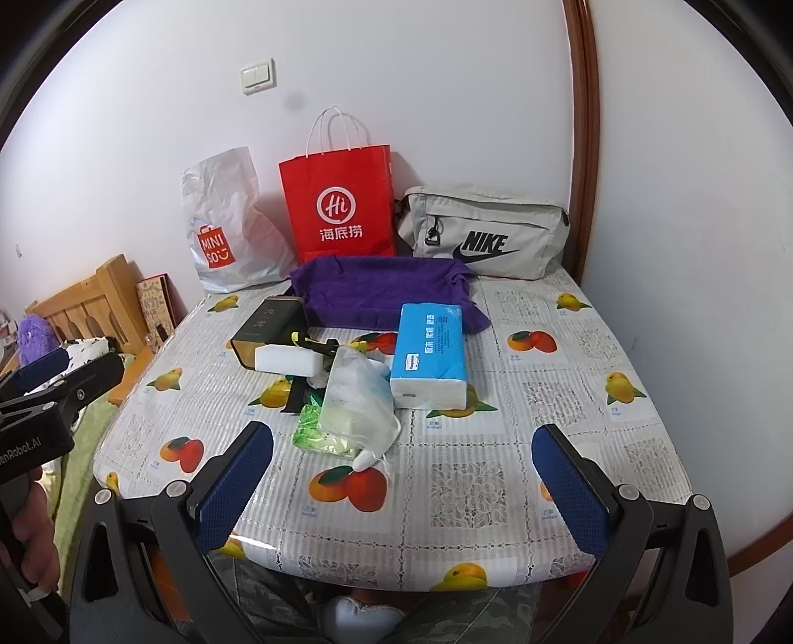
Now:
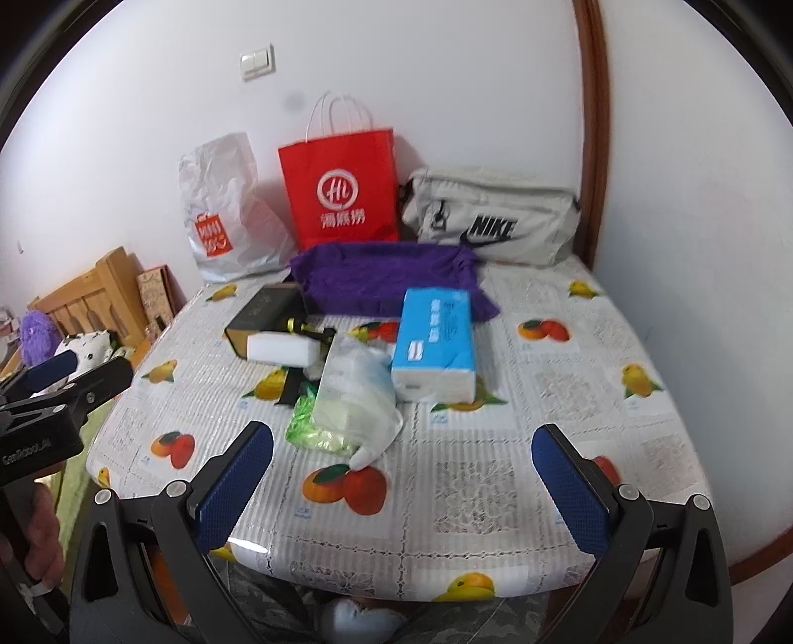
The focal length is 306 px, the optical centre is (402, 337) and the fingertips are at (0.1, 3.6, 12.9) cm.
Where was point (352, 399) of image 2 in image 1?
[354, 407]
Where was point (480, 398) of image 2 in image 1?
[471, 405]
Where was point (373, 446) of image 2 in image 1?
[374, 449]
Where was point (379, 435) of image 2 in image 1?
[380, 440]
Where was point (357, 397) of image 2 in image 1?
[358, 405]
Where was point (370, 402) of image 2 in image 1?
[371, 410]
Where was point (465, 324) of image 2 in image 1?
[457, 336]
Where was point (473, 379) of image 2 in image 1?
[465, 388]
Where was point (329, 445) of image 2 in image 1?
[333, 448]
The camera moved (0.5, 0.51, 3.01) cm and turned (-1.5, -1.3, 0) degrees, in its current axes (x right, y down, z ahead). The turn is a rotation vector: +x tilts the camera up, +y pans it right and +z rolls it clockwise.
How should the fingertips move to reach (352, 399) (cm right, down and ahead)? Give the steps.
Same point in image 1: (354, 407)
Lens distortion: small
Corrected for the turn = (354, 407) rotated by (1.5, 1.3, 0) degrees = (361, 398)
Disparity in x = 361 - 352 = 9 px, too small to triangulate
Depth: about 29.4 cm
Right of the camera: about -5.0 cm
Down from the camera: about 6.2 cm
From the fingertips = (right, down, depth) - fingertips = (-5.0, 6.2, 29.4) - (0.1, 3.6, 12.9) = (-5.1, 2.6, 16.5) cm
Is that point where the fingertips would close? no
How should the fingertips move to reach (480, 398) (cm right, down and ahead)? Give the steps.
Same point in image 1: (471, 405)
Lens distortion: small
Corrected for the turn = (471, 405) rotated by (1.5, 1.3, 0) degrees = (478, 397)
Disparity in x = 478 - 480 = -2 px, too small to triangulate
Depth: about 34.3 cm
Right of the camera: about 9.0 cm
Down from the camera: about 7.1 cm
From the fingertips = (right, down, depth) - fingertips = (9.0, 7.1, 34.3) - (0.1, 3.6, 12.9) = (8.9, 3.5, 21.4) cm
Is that point where the fingertips would close? no
